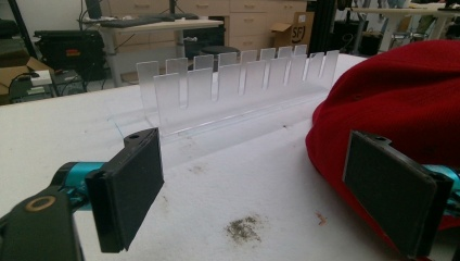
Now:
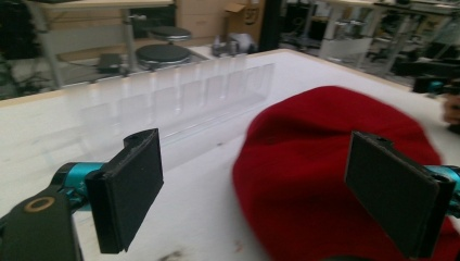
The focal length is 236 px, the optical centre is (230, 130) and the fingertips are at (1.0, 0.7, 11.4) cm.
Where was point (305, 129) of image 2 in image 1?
[406, 77]
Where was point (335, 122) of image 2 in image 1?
[449, 65]
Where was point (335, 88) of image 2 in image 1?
[435, 41]
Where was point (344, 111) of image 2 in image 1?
[458, 55]
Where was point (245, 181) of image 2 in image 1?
[330, 139]
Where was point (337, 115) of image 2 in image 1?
[450, 59]
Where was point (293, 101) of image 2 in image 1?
[384, 54]
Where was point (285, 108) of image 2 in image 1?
[376, 60]
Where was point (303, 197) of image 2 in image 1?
[414, 146]
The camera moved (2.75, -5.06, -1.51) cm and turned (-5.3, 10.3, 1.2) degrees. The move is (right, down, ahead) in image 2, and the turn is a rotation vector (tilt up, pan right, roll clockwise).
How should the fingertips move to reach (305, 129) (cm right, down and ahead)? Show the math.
Same point in image 1: (406, 77)
Lens distortion: small
With the camera's turn undone = (406, 77) rotated by (5.3, -10.3, -1.2) degrees = (349, 57)
Disparity in y = 57 − 129 = -72 px
Pixels from centre = 57 − 130 = -73 px
Depth = (focal length × move down − pixels from centre × move ahead) / disparity = (236 × (-5.06) − (-73) × (-1.51)) / (-72) = (-1194.16 − 110.23) / (-72) = -1304.39 / (-72) = 18.1 cm
Right of the camera = (x − centre x) × depth / focal length = (305 − 230) × 18.1 / 236 = 5.8 cm
Down from the camera = (y − centre y) × depth / focal length = (129 − 130) × 18.1 / 236 = -0.1 cm
From the fingertips = (right, down, depth) − fingertips = (5.8, -0.1, 18.1) − (1.0, 0.7, 11.4) = (4.8, -0.8, 6.7) cm
Between the fingers? no
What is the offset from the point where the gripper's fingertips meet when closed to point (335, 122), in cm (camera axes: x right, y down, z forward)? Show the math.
Same point in image 1: (449, 65)
Lens distortion: small
With the camera's turn undone = (449, 65) rotated by (5.3, -10.3, -1.2) degrees = (384, 47)
Disparity in y = 47 − 122 = -75 px
Pixels from centre = 47 − 130 = -83 px
Depth = (focal length × move down − pixels from centre × move ahead) / disparity = (236 × (-5.06) − (-83) × (-1.51)) / (-75) = (-1194.16 − 125.33) / (-75) = -1319.49 / (-75) = 17.6 cm
Right of the camera = (x − centre x) × depth / focal length = (335 − 230) × 17.6 / 236 = 7.8 cm
Down from the camera = (y − centre y) × depth / focal length = (122 − 130) × 17.6 / 236 = -0.6 cm
From the fingertips = (right, down, depth) − fingertips = (7.8, -0.6, 17.6) − (1.0, 0.7, 11.4) = (6.8, -1.3, 6.2) cm
Between the fingers? no
